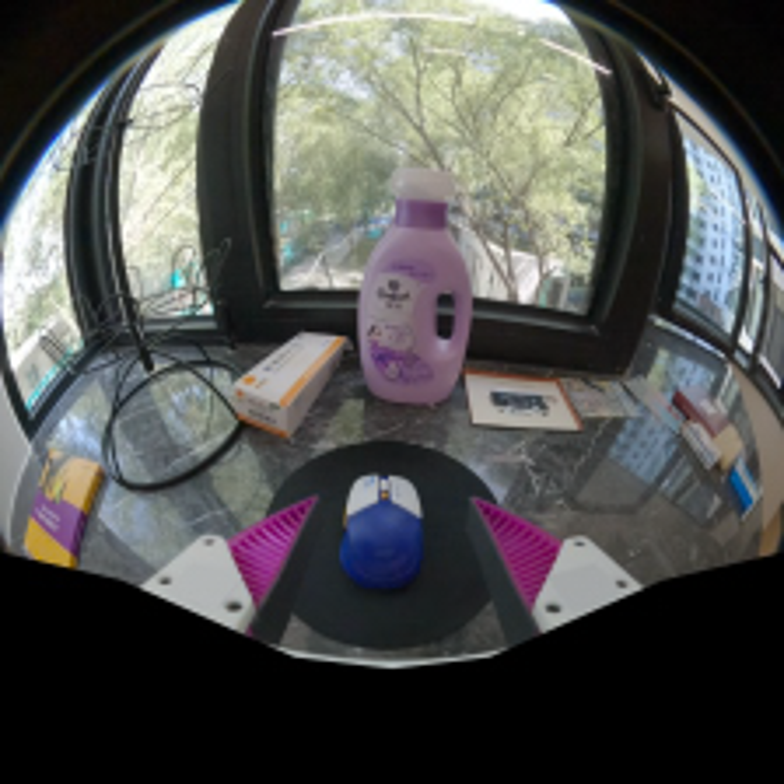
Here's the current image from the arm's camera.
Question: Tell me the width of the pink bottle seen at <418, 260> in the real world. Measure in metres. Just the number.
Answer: 0.111

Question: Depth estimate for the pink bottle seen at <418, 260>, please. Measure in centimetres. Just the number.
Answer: 27.7

